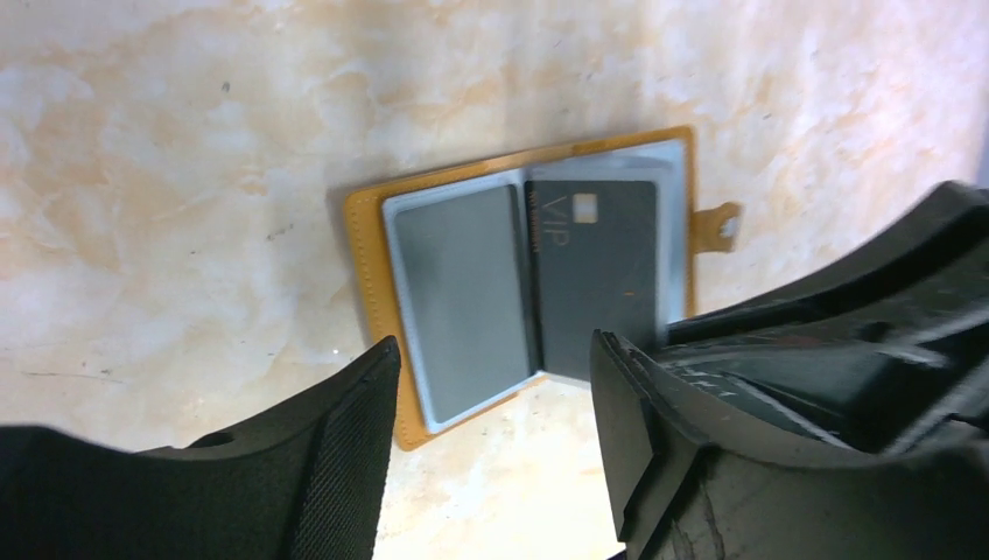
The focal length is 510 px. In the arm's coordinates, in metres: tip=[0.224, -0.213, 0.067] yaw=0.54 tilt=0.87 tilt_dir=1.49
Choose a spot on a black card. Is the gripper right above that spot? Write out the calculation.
Black card: pixel (591, 216)
Going straight down, the gripper lands at: (429, 311)
Error right in the image ≈ 0.052 m
Error up in the image ≈ 0.034 m
Image right, in the arm's axes = (cos(yaw), sin(yaw)) = (cos(0.54), sin(0.54)) = (0.858, 0.514)
Image up, in the arm's axes = (-sin(yaw), cos(yaw)) = (-0.514, 0.858)
Move = error right · image right + error up · image up = 0.052 · (0.858, 0.514) + 0.034 · (-0.514, 0.858) = (0.027, 0.056) m
Goal = tip + move = (0.224, -0.213) + (0.027, 0.056) = (0.251, -0.157) m
Distance to move = √(0.027² + 0.056²) = 0.062 m
Lined up (within 0.02 m)? 0.062 ≥ 0.02, so no
